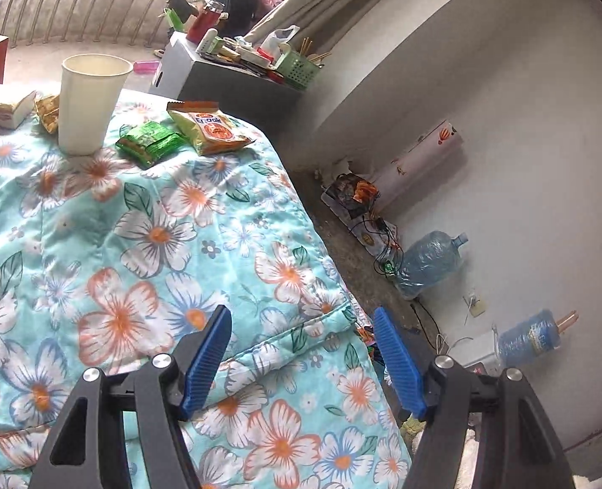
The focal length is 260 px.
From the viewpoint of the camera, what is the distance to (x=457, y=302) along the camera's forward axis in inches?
53.61

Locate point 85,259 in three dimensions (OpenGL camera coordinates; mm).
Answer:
(-145, -10, -130)

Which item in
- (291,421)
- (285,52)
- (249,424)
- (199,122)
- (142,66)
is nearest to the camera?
(249,424)

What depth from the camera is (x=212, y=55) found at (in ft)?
2.179

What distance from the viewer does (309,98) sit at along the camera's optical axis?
1126 millimetres

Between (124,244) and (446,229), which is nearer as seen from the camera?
(124,244)

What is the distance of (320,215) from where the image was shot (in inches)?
50.06

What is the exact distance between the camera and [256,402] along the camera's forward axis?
0.548ft

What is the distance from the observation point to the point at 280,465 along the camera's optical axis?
0.143 metres

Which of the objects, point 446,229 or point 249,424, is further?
point 446,229

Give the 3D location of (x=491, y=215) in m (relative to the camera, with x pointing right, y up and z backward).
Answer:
(1.070, 0.166, -1.169)

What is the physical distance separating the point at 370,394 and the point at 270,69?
1.072 m

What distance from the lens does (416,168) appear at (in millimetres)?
1241

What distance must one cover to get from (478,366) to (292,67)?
176.4 cm

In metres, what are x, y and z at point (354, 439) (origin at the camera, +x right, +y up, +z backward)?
(0.051, -0.184, -0.192)

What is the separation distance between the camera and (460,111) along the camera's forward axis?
1156 millimetres

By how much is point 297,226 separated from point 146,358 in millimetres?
208

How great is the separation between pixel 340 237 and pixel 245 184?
103.8 cm

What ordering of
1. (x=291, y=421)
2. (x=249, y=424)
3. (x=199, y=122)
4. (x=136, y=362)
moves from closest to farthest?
(x=136, y=362) → (x=249, y=424) → (x=291, y=421) → (x=199, y=122)

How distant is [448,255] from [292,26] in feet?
4.287

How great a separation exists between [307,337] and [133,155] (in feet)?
0.767

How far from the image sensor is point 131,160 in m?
0.197
